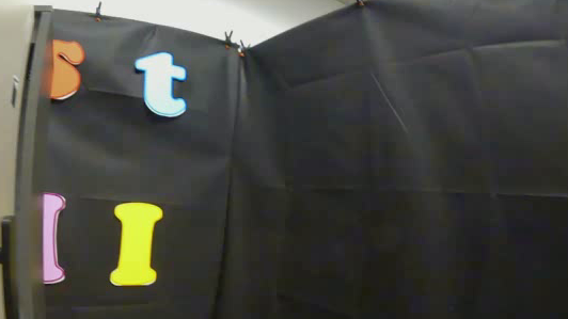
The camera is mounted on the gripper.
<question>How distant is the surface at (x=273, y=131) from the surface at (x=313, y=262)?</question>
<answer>47.2cm</answer>
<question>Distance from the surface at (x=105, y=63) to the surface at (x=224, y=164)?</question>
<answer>55.4cm</answer>
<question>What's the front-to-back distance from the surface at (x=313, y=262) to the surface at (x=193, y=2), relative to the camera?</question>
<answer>48.5cm</answer>
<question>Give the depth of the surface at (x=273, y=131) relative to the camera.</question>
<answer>110.7cm</answer>
